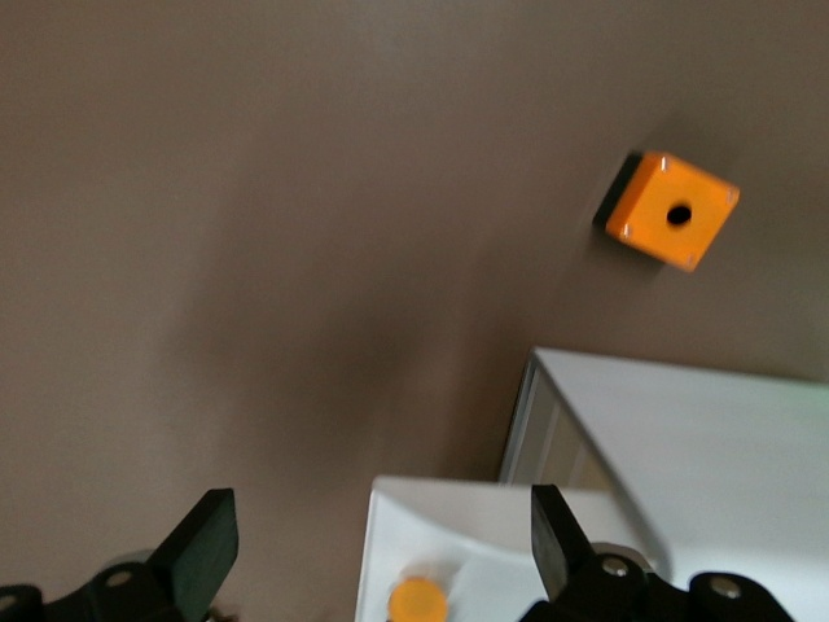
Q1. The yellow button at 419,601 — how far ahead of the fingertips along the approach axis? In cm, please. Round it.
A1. approx. 11 cm

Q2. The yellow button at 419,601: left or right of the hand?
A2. right

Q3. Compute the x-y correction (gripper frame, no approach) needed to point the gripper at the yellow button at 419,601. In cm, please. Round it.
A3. right by 1 cm, then down by 12 cm

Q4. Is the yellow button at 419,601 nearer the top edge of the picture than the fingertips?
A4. no

